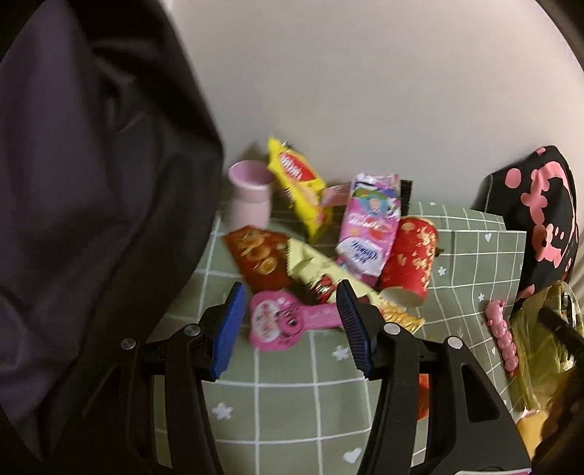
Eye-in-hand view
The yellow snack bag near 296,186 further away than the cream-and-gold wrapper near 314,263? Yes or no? Yes
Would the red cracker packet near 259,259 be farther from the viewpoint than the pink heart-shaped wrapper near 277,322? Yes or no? Yes
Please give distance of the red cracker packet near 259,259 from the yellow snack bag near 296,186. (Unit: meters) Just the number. 0.080
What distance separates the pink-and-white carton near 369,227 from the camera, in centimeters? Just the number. 22.1
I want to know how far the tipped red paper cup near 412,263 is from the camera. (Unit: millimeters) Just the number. 198
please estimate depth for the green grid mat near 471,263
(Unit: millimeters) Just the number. 261
